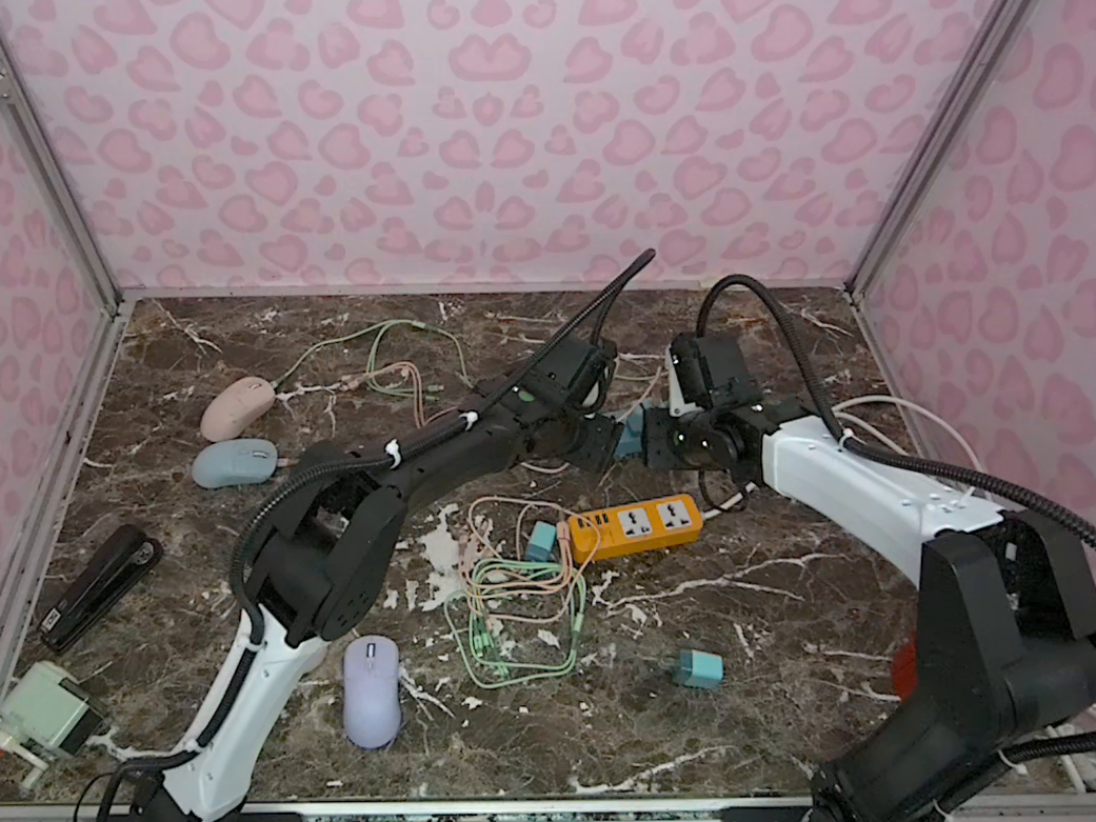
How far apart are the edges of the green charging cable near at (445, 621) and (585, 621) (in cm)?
15.9
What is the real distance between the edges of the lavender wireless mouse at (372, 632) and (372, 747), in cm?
11.4
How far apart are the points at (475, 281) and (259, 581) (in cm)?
75.3
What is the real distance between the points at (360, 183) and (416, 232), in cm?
12.1
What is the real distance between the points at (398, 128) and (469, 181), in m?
0.13
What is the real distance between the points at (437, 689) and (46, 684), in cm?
40.5
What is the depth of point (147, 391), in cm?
112.5
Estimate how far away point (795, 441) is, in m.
0.63
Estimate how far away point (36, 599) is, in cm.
93.6
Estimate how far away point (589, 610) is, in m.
0.90
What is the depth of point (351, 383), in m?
1.12
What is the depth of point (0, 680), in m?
0.89
